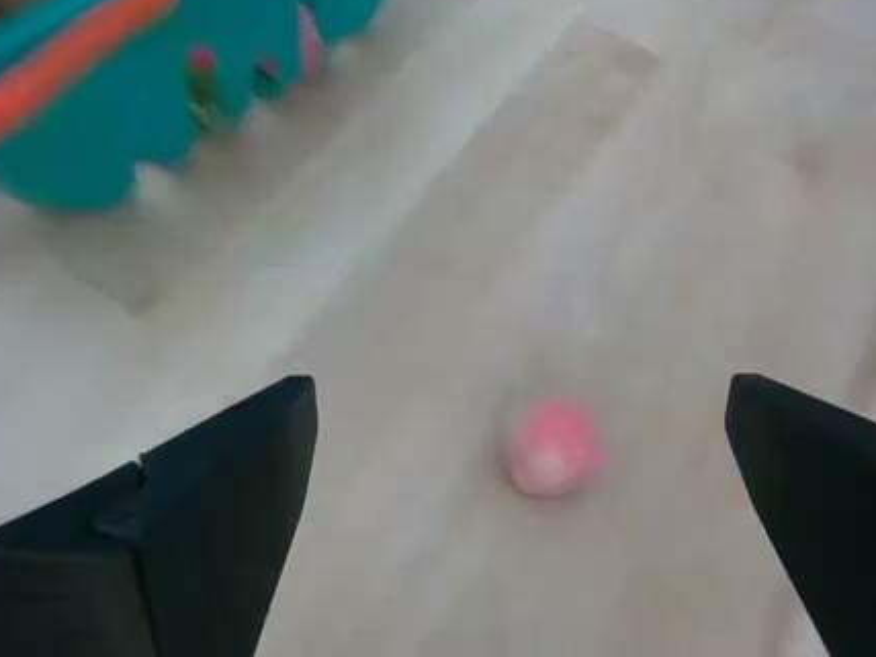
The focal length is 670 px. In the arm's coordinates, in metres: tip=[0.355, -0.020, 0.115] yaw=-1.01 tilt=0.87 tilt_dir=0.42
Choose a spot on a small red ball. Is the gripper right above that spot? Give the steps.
Small red ball: pixel (549, 445)
Where the gripper would land: (440, 533)
Gap right in the picture ≈ 0.032 m
Gap up in the picture ≈ 0.024 m
Picture right, in the arm's axes = (cos(yaw), sin(yaw)) = (cos(-1.01), sin(-1.01)) = (0.532, -0.847)
Picture up, in the arm's axes = (-sin(yaw), cos(yaw)) = (0.847, 0.532)
Move = gap right × picture right + gap up × picture up = 0.032 × (0.532, -0.847) + 0.024 × (0.847, 0.532) = (0.037, -0.014) m
Target = tip + move = (0.355, -0.020) + (0.037, -0.014) = (0.392, -0.034) m
Length of the move = √(0.037² + (-0.014)²) = 0.040 m
Lined up (within 0.02 m)? 0.040 ≥ 0.02, so no
